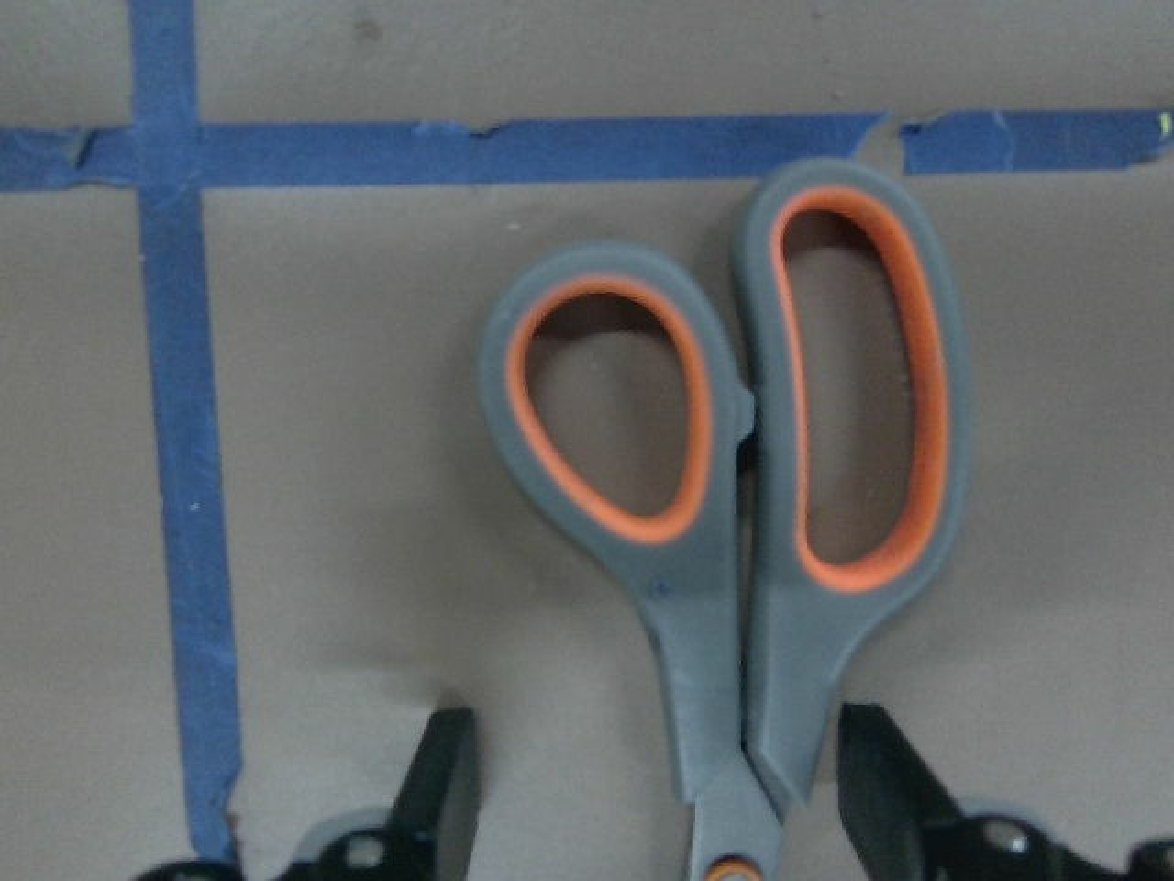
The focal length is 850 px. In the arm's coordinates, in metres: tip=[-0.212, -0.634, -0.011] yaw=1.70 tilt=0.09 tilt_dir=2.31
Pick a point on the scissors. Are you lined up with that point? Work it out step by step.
Scissors: pixel (747, 696)
Where the gripper would land: (653, 747)
Offset right in the picture ≈ 0.014 m
Offset up in the picture ≈ 0.014 m
Picture right, in the arm's axes = (cos(yaw), sin(yaw)) = (cos(1.70), sin(1.70)) = (-0.129, 0.992)
Picture up, in the arm's axes = (-sin(yaw), cos(yaw)) = (-0.992, -0.129)
Move = offset right * picture right + offset up * picture up = 0.014 * (-0.129, 0.992) + 0.014 * (-0.992, -0.129) = (-0.016, 0.012) m
New position = tip + move = (-0.212, -0.634) + (-0.016, 0.012) = (-0.228, -0.622) m
Length of the move = sqrt((-0.016)^2 + 0.012^2) = 0.02000 m
Lined up (within 0.02 m)? 0.02000 >= 0.02, so no
